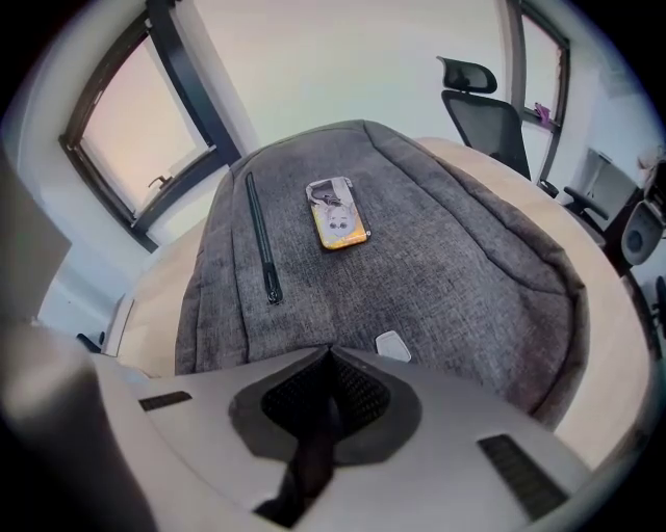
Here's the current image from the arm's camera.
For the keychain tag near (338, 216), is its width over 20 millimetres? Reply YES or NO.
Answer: YES
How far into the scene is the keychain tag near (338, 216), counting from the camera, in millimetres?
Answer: Its depth is about 132 millimetres.
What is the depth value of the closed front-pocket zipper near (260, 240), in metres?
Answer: Somewhere near 0.146 metres.
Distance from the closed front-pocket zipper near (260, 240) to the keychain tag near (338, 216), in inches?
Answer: It comes to 3.1 inches.
